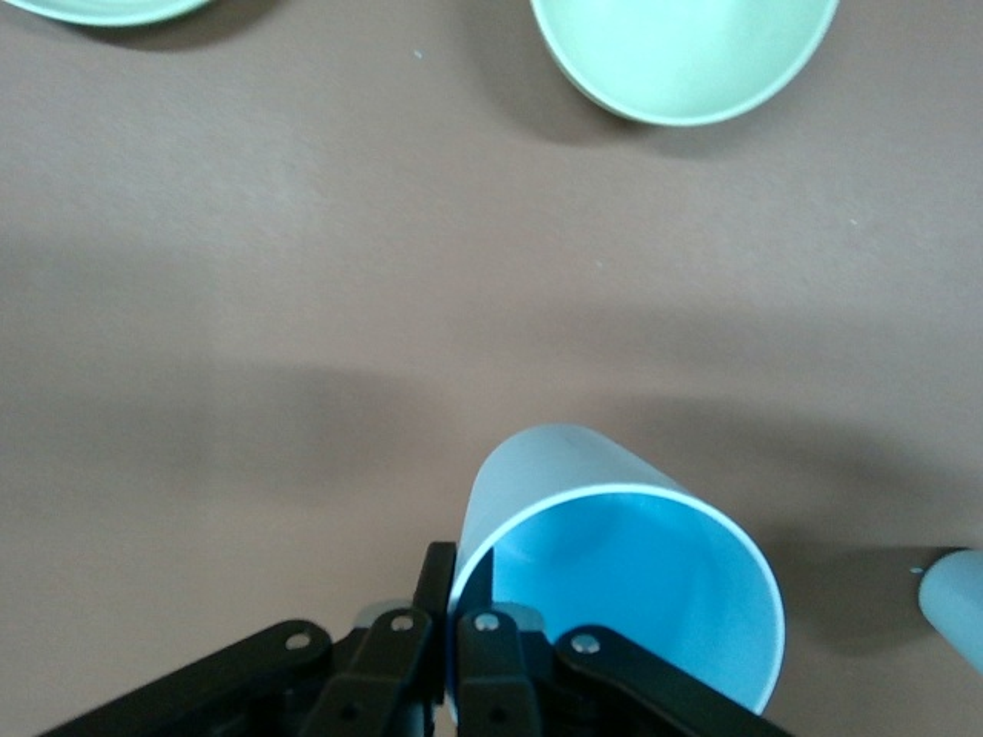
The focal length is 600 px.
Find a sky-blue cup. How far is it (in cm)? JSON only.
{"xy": [599, 538], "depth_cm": 22.3}
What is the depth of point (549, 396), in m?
0.34
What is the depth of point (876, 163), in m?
0.32
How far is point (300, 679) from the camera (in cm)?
10.6
